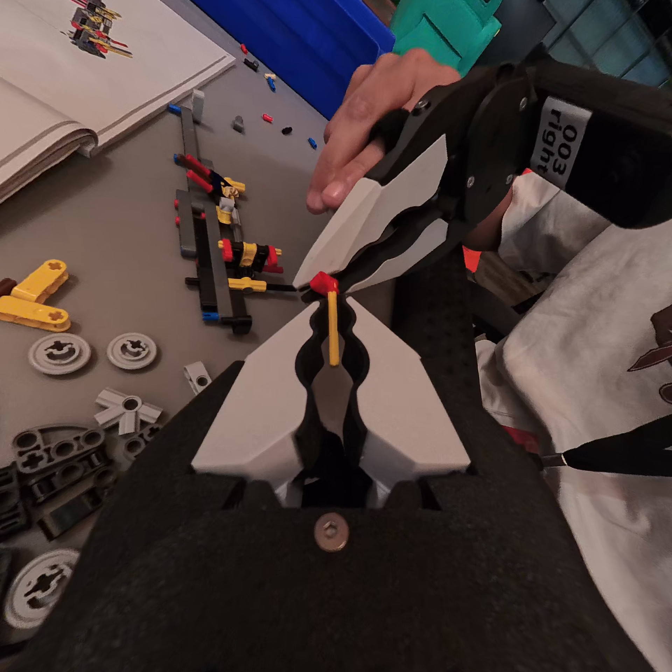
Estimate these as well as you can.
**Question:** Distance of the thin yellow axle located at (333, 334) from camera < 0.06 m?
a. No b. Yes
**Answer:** a.

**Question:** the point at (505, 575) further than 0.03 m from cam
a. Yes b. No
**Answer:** a.

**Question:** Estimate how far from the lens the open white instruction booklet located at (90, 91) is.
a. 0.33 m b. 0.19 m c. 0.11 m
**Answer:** b.

